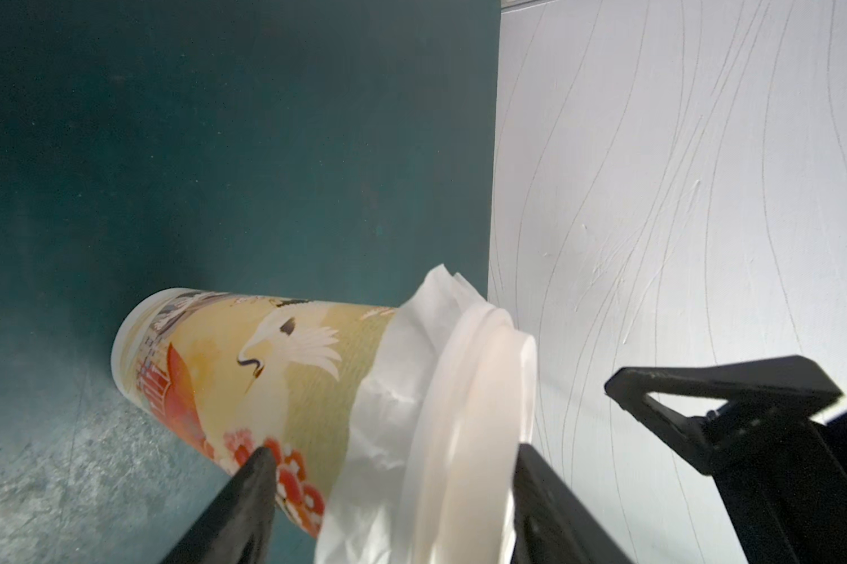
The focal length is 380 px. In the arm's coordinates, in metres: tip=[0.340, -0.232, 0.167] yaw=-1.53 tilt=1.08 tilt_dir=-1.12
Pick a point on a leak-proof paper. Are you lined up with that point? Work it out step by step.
Leak-proof paper: at (383, 398)
Spot straight below the gripper: (393, 474)
Gap right in the image: about -0.002 m
Gap up in the image: about 0.019 m
Image right, in the arm's axes = (cos(yaw), sin(yaw)) = (cos(-1.53), sin(-1.53)) = (0.041, -0.999)
Image up, in the arm's axes = (-sin(yaw), cos(yaw)) = (0.999, 0.041)
Move = gap right * image right + gap up * image up = -0.002 * (0.041, -0.999) + 0.019 * (0.999, 0.041) = (0.019, 0.003) m
Goal = tip + move = (0.340, -0.232) + (0.019, 0.003) = (0.359, -0.229) m
Length of the move = sqrt(0.019^2 + 0.003^2) = 0.019 m
Lined up (within 0.02 m)? 0.019 < 0.02, so yes
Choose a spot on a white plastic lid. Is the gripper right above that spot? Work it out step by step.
White plastic lid: at (476, 398)
Spot straight below the gripper: (393, 474)
Gap right in the image: about 0.007 m
Gap up in the image: about 0.020 m
Image right, in the arm's axes = (cos(yaw), sin(yaw)) = (cos(-1.53), sin(-1.53)) = (0.041, -0.999)
Image up, in the arm's axes = (-sin(yaw), cos(yaw)) = (0.999, 0.041)
Move = gap right * image right + gap up * image up = 0.007 * (0.041, -0.999) + 0.020 * (0.999, 0.041) = (0.020, -0.006) m
Goal = tip + move = (0.340, -0.232) + (0.020, -0.006) = (0.360, -0.238) m
Length of the move = sqrt(0.020^2 + (-0.006)^2) = 0.021 m
Lined up (within 0.02 m)? 0.021 >= 0.02, so no
